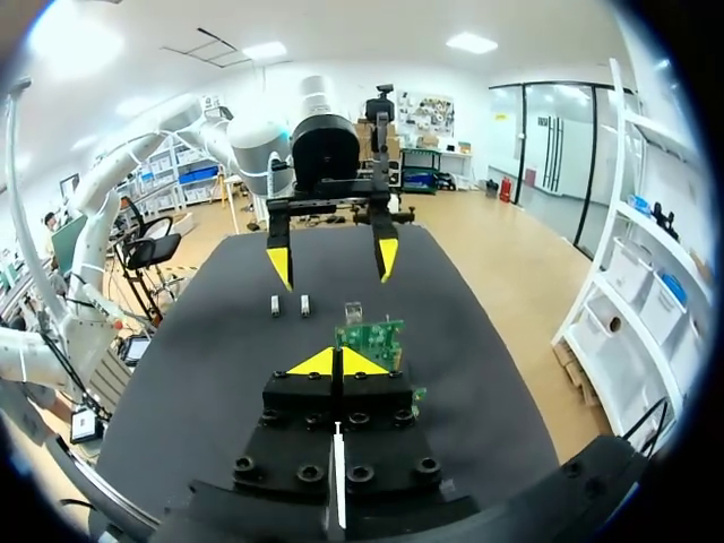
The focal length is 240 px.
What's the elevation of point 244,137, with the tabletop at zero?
about 12.5 in
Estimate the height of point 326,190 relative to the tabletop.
about 9.6 in
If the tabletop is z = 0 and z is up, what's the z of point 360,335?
about 5.3 in
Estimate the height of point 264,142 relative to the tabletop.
about 11.9 in
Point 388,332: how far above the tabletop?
about 5.3 in
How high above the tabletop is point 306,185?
about 9.9 in
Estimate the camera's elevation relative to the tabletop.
about 12.2 in
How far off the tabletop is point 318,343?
about 0.0 in
